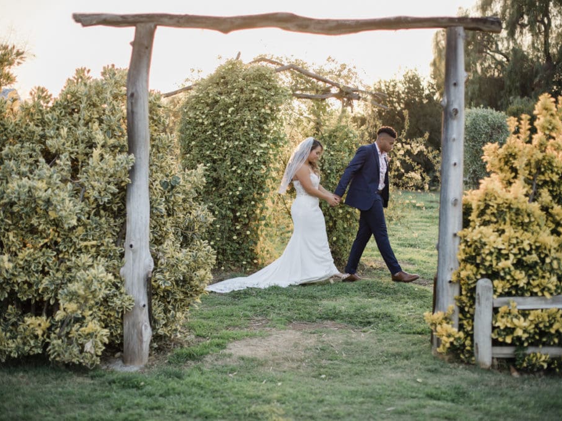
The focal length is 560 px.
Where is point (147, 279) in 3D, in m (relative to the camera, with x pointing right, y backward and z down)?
(-1.17, -4.93, 0.61)

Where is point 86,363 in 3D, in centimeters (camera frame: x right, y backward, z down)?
(-163, -470, 128)

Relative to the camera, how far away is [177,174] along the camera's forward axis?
546 cm

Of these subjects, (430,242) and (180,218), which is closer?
(180,218)

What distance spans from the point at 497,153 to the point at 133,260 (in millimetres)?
3421

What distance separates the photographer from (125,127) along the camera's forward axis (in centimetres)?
518

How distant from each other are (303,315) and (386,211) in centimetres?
422

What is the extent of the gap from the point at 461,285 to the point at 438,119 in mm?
27838

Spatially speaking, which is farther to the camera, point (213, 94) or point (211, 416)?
point (213, 94)

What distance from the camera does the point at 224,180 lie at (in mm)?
8901

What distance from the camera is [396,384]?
449cm

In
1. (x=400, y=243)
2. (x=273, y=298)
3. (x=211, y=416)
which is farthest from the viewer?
(x=400, y=243)

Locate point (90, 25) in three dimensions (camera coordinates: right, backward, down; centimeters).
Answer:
(-162, -476, -157)

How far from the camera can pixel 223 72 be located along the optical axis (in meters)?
8.96

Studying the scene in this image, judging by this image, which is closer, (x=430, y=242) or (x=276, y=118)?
(x=276, y=118)

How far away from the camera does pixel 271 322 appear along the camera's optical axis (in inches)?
252

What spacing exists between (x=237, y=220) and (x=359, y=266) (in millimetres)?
2287

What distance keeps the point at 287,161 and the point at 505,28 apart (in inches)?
836

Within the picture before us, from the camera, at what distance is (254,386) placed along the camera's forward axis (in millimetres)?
4462

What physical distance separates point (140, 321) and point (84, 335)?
1.61 feet

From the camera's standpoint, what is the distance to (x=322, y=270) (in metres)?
8.41

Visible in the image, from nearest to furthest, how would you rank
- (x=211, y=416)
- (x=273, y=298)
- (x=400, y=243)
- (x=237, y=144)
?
(x=211, y=416), (x=273, y=298), (x=237, y=144), (x=400, y=243)

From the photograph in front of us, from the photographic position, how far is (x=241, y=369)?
4872 mm
